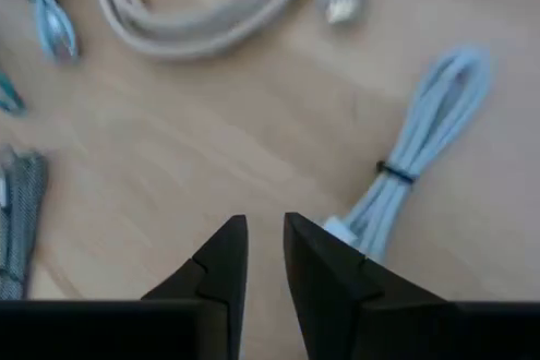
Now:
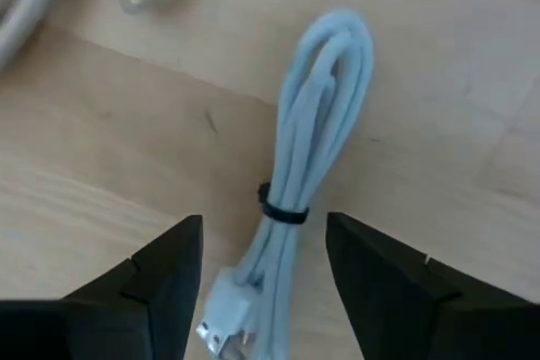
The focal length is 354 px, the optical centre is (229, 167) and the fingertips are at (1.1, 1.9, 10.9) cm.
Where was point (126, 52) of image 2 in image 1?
[310, 55]
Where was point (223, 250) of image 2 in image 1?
[332, 206]
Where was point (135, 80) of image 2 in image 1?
[309, 73]
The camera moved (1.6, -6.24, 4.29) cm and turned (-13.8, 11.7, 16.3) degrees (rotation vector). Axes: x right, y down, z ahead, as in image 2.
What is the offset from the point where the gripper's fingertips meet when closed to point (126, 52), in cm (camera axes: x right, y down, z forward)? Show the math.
Same point in image 1: (310, 55)
Lens distortion: small
Without the rotation = (310, 55) rotated by (13.8, -11.7, -16.3) degrees = (191, -55)
Shift in y = -55 - 52 = -107 px
Pixels from centre = -55 - 167 = -222 px
Depth = (focal length * move down - pixels from centre * move ahead) / shift = (354 * (-6.24) - (-222) * 4.29) / (-107) = (-2208.96 - (-952.38)) / (-107) = -1256.58 / (-107) = 11.7 cm
Right of the camera = (x - centre x) * depth / focal length = (126 - 229) * 11.7 / 354 = -3.4 cm
Down from the camera = (y - centre y) * depth / focal length = (52 - 167) * 11.7 / 354 = -3.8 cm
From the fingertips = (right, down, depth) - fingertips = (-3.4, -3.8, 11.7) - (1.1, 1.9, 10.9) = (-4.5, -5.7, 0.8) cm
Between the fingers? no
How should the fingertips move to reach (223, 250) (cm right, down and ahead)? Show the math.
Same point in image 1: (332, 206)
Lens distortion: small
Without the rotation = (332, 206) rotated by (13.8, -11.7, -16.3) degrees = (253, 102)
Shift in y = 102 - 250 = -148 px
Pixels from centre = 102 - 167 = -65 px
Depth = (focal length * move down - pixels from centre * move ahead) / shift = (354 * (-6.24) - (-65) * 4.29) / (-148) = (-2208.96 - (-278.85)) / (-148) = -1930.11 / (-148) = 13.0 cm
Right of the camera = (x - centre x) * depth / focal length = (223 - 229) * 13.0 / 354 = -0.2 cm
Down from the camera = (y - centre y) * depth / focal length = (250 - 167) * 13.0 / 354 = 3.0 cm
From the fingertips = (right, down, depth) - fingertips = (-0.2, 3.0, 13.0) - (1.1, 1.9, 10.9) = (-1.3, 1.1, 2.1) cm
Between the fingers? no
